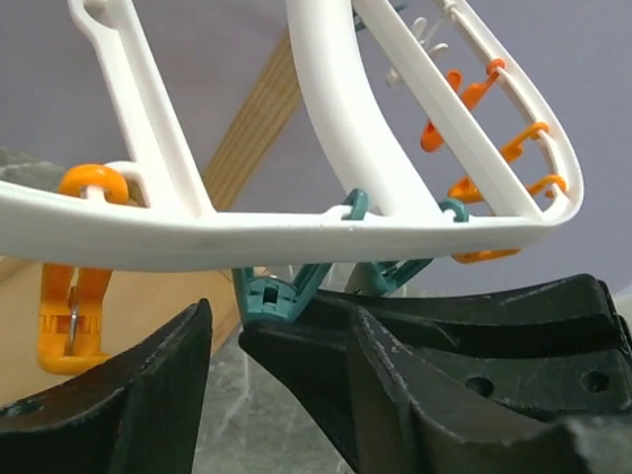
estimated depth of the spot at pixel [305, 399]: 0.186 m
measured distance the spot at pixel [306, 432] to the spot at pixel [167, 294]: 0.240 m
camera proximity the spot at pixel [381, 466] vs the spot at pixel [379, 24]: the spot at pixel [381, 466]
